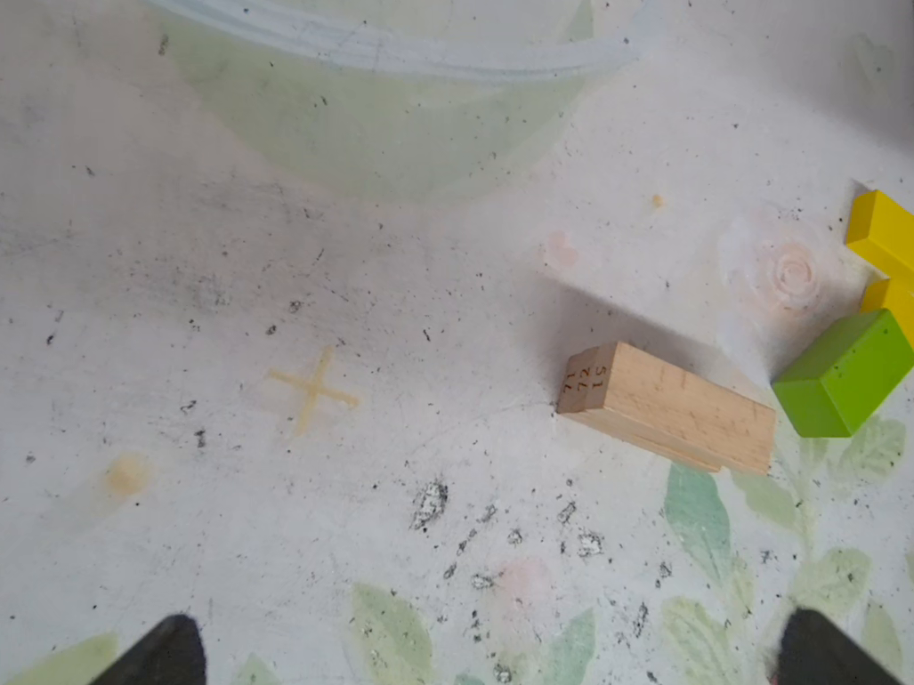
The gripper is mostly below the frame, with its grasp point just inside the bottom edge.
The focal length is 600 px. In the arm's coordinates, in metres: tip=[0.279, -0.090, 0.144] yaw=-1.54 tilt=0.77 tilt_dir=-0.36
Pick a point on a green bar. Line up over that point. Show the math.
Green bar: at (847, 372)
Where the gripper would land: (362, 547)
Error right in the image ≈ 0.212 m
Error up in the image ≈ 0.064 m
Image right, in the arm's axes = (cos(yaw), sin(yaw)) = (cos(-1.54), sin(-1.54)) = (0.031, -1.000)
Image up, in the arm's axes = (-sin(yaw), cos(yaw)) = (1.000, 0.031)
Move = error right × image right + error up × image up = 0.212 × (0.031, -1.000) + 0.064 × (1.000, 0.031) = (0.071, -0.210) m
Goal = tip + move = (0.279, -0.090) + (0.071, -0.210) = (0.350, -0.300) m
Length of the move = √(0.071² + (-0.210)²) = 0.222 m
Lined up already (within 0.02 m)? 0.222 ≥ 0.02, so no
